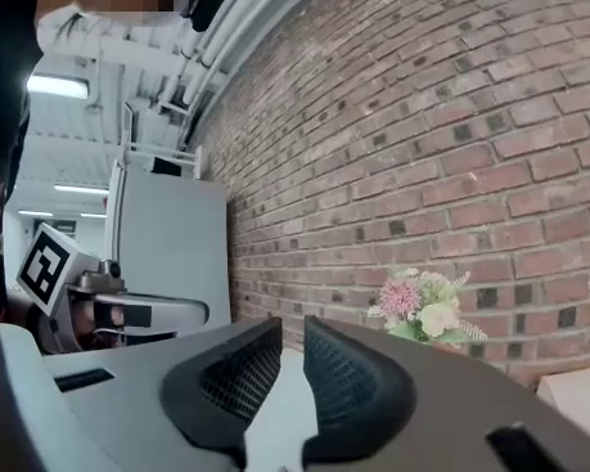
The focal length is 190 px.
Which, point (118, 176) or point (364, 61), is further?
point (118, 176)

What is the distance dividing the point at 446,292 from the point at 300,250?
493mm

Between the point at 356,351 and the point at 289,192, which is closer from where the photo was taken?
the point at 356,351

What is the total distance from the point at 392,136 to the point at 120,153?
64.59 inches

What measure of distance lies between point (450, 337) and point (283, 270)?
0.598 meters

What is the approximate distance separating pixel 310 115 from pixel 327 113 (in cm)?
8.7

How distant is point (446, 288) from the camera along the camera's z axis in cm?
26.7

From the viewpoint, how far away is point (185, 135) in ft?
6.617

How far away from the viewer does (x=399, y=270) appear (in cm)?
45.0

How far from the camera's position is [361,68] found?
1.618 feet

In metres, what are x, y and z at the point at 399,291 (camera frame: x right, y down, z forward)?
(0.161, 0.088, 0.279)

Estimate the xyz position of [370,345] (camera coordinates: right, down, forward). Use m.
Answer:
(0.032, 0.046, 0.074)

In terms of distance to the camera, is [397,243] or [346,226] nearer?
[397,243]

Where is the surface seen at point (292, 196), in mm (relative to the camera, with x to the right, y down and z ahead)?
(-10, -153, 736)

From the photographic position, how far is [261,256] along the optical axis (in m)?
0.881

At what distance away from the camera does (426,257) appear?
0.403 metres

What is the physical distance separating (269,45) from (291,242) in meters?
1.284

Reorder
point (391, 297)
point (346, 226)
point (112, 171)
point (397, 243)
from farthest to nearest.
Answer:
point (112, 171) > point (346, 226) > point (397, 243) > point (391, 297)

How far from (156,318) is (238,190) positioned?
1.002 metres

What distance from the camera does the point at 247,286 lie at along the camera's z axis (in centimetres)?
97.2

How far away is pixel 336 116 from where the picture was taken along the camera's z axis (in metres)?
0.581

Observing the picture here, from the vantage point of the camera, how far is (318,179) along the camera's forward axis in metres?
0.641

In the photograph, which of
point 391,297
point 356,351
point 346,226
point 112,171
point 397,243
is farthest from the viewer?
point 112,171
